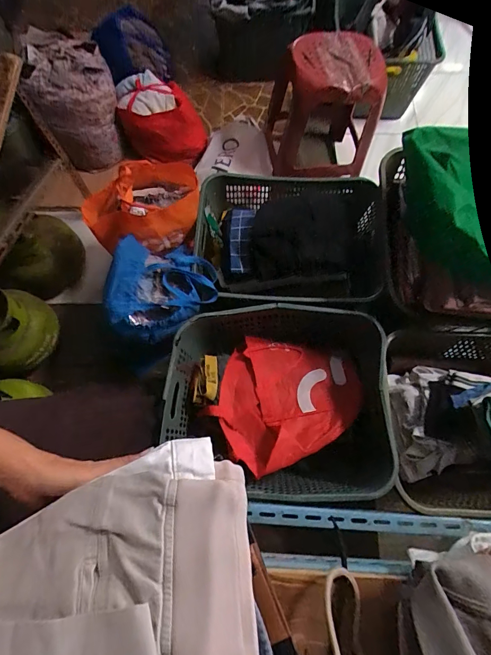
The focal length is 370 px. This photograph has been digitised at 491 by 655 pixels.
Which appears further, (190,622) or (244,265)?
(244,265)

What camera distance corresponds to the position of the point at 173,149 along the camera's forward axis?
1615 mm

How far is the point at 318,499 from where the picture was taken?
820mm

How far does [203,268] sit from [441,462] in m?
0.785

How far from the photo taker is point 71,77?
144.9 cm

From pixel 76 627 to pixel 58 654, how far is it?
19mm

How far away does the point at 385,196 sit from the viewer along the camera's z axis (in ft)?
3.843

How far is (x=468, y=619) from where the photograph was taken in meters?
0.327

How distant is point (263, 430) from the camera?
3.111 ft

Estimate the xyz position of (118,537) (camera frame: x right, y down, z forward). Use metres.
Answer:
(-0.101, 0.166, 0.289)

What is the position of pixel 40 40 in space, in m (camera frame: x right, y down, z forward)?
(-0.830, -1.158, 1.476)

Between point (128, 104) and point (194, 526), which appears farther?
point (128, 104)

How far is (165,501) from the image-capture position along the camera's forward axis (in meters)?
0.297

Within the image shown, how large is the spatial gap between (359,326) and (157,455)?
2.515 ft

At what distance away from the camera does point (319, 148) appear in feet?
5.872

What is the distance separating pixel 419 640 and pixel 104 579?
0.932 feet

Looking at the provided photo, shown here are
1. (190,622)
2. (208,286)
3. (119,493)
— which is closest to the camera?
(190,622)

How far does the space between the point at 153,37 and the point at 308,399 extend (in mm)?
1625

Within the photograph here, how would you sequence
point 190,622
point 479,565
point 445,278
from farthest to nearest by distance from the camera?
point 445,278, point 479,565, point 190,622

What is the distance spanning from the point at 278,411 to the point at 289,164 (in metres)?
1.002

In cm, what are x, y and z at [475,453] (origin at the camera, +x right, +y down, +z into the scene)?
(52.2, 28.6, 83.0)

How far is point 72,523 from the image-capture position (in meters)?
0.306

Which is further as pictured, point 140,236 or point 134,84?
point 134,84
